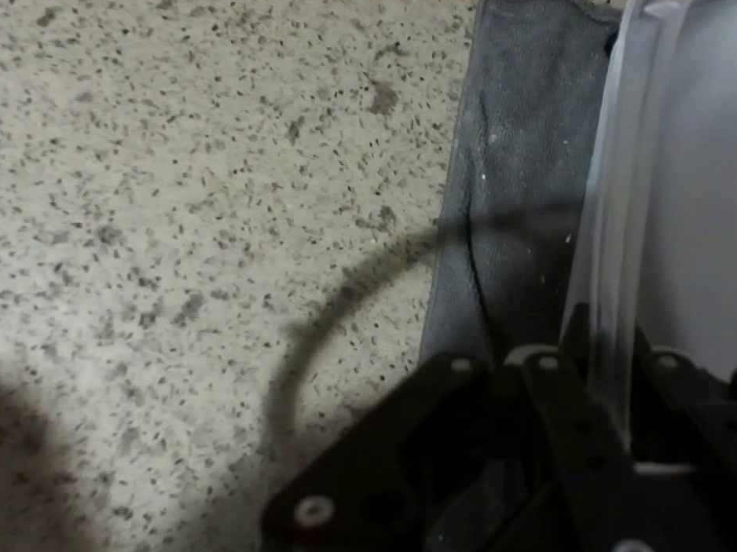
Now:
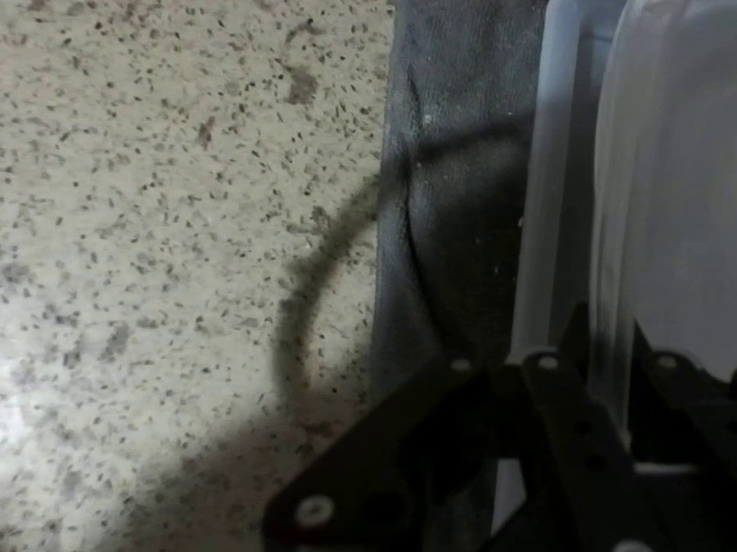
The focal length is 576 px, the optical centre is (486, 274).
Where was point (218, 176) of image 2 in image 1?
[301, 169]
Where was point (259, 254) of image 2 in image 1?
[329, 242]
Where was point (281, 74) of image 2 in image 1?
[367, 86]
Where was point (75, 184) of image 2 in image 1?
[175, 161]
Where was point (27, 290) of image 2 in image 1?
[117, 252]
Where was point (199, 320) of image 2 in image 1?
[267, 297]
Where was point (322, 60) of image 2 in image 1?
[404, 78]
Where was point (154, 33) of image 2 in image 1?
[262, 39]
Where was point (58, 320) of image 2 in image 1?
[140, 283]
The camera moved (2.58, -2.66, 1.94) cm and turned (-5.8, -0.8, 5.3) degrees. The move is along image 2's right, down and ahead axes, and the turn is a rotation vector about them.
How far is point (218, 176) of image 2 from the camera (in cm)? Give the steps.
Same point in image 1: (301, 169)
Lens distortion: small
Without the rotation = (301, 169) rotated by (5.8, 0.8, -5.3) degrees = (294, 126)
Shift in x = 294 − 218 = 76 px
Pixels from centre = 294 − 486 = -192 px
Depth = (focal length × move right − pixels from centre × move ahead) / shift = (576 × 2.58 − (-192) × 1.94) / 76 = (1486.08 − (-372.48)) / 76 = 1858.56 / 76 = 24.5 cm
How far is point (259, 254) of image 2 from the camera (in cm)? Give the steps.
Same point in image 1: (329, 242)
Lens distortion: small
Without the rotation = (329, 242) rotated by (5.8, 0.8, -5.3) degrees = (331, 198)
Shift in x = 331 − 259 = 72 px
Pixels from centre = 331 − 486 = -155 px
Depth = (focal length × move right − pixels from centre × move ahead) / shift = (576 × 2.58 − (-155) × 1.94) / 72 = (1486.08 − (-300.7)) / 72 = 1786.78 / 72 = 24.8 cm
